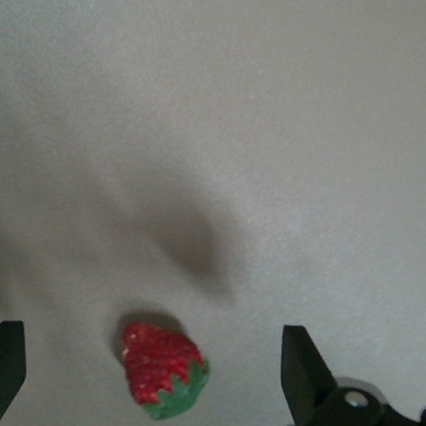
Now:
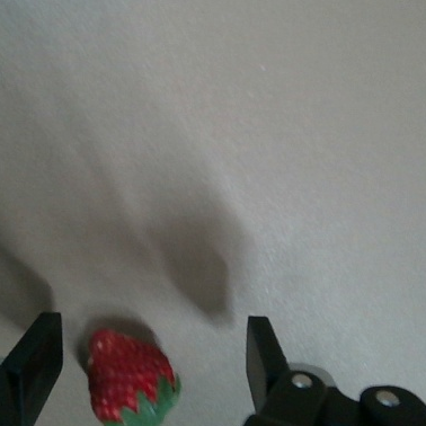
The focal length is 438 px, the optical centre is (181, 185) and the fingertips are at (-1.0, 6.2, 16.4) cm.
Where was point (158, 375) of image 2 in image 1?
[189, 359]
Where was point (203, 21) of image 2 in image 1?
[198, 30]
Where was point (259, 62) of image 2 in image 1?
[256, 66]
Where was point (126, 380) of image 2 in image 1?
[160, 365]
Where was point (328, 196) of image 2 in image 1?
[332, 185]
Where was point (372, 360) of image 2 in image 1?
[385, 334]
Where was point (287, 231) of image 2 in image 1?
[296, 219]
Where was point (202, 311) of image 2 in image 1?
[212, 298]
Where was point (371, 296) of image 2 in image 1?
[379, 274]
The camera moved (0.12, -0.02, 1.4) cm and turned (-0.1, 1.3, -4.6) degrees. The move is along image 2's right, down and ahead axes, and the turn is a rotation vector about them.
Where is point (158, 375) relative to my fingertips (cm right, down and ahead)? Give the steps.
Match in image 1: (189, 359)
Lens distortion: small
Corrected for the turn = (189, 359) rotated by (0.1, -1.3, 4.6) degrees = (165, 358)
Shift in y = 358 - 375 = -17 px
Pixels from centre = 358 - 185 = 173 px
Depth = (focal length × move down - pixels from centre × move ahead) / shift = (438 × (-0.02) - 173 × 1.4) / (-17) = (-8.76 - 242.2) / (-17) = -250.96 / (-17) = 14.8 cm
Right of the camera = (x - centre x) × depth / focal length = (158 - 181) × 14.8 / 438 = -0.8 cm
Down from the camera = (y - centre y) × depth / focal length = (375 - 185) × 14.8 / 438 = 6.4 cm
From the fingertips = (right, down, depth) - fingertips = (-0.8, 6.4, 14.8) - (-1.0, 6.2, 16.4) = (0.2, 0.2, -1.6) cm
Between the fingers? yes
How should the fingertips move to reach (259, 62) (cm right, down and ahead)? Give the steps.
Match in image 1: (256, 66)
Lens distortion: small
Corrected for the turn = (256, 66) rotated by (0.1, -1.3, 4.6) degrees = (255, 72)
Shift in y = 72 - 62 = 10 px
Pixels from centre = 72 - 185 = -113 px
Depth = (focal length × move down - pixels from centre × move ahead) / shift = (438 × (-0.02) - (-113) × 1.4) / 10 = (-8.76 - (-158.2)) / 10 = 149.44 / 10 = 14.9 cm
Right of the camera = (x - centre x) × depth / focal length = (259 - 181) × 14.9 / 438 = 2.7 cm
Down from the camera = (y - centre y) × depth / focal length = (62 - 185) × 14.9 / 438 = -4.2 cm
From the fingertips = (right, down, depth) - fingertips = (2.7, -4.2, 14.9) - (-1.0, 6.2, 16.4) = (3.7, -10.4, -1.5) cm
Between the fingers? no
